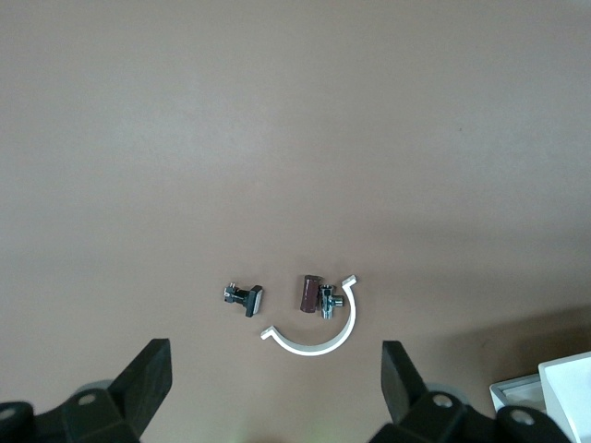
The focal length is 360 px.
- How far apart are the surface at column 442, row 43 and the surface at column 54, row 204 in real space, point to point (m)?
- About 0.721 m
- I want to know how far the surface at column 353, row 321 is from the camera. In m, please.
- About 0.628 m
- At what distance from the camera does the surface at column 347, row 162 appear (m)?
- About 0.607 m
